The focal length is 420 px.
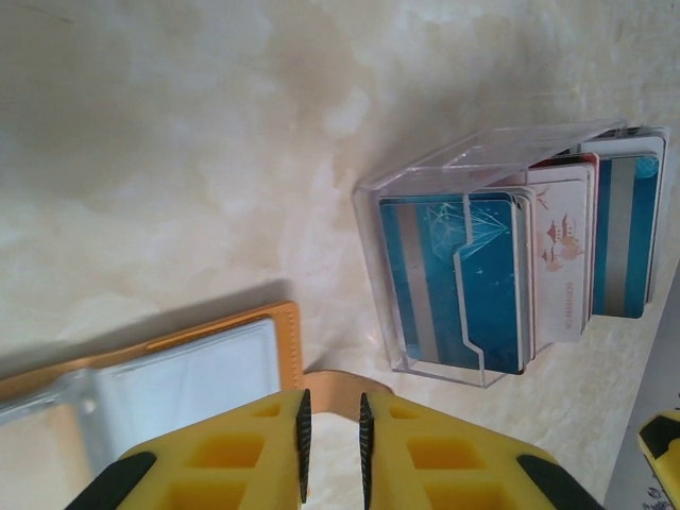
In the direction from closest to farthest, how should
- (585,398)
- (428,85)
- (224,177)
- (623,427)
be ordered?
(224,177) < (428,85) < (585,398) < (623,427)

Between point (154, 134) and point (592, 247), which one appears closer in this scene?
point (154, 134)

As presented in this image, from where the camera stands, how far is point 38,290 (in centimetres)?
12.0

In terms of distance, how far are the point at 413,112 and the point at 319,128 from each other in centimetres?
5.5

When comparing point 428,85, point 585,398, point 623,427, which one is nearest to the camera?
point 428,85

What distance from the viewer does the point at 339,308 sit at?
0.635 ft

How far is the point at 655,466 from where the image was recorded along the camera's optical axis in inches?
8.04

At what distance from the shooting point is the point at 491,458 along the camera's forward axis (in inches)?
2.46

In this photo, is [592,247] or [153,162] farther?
[592,247]

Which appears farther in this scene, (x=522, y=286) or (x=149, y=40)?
(x=522, y=286)

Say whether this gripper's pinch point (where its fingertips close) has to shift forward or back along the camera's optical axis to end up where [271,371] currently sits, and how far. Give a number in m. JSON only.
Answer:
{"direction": "forward", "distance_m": 0.070}

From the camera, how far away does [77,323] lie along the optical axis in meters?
0.13

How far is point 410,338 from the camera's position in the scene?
21.0cm

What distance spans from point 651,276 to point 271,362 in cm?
18.8

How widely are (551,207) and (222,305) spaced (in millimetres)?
143

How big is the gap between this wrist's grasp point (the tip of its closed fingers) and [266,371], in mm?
74

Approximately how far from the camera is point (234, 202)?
0.15 meters

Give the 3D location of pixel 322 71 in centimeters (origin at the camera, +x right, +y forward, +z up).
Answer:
(-0.4, 16.1, 7.2)

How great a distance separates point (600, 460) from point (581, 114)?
0.46 m

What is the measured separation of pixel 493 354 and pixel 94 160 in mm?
174

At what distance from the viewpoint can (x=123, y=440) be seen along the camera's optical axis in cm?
13.2

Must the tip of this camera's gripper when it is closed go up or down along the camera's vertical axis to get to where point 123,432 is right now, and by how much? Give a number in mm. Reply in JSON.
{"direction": "down", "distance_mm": 21}

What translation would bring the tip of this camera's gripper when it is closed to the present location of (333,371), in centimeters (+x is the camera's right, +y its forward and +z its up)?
(-0.1, 9.7, -1.7)

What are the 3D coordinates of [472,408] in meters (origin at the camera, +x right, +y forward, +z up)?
(0.097, 0.291, -0.105)

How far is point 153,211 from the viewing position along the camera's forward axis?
0.14 meters

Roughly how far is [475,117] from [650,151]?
0.08 meters

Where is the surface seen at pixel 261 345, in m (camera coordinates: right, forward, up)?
(-0.027, 0.159, -0.033)
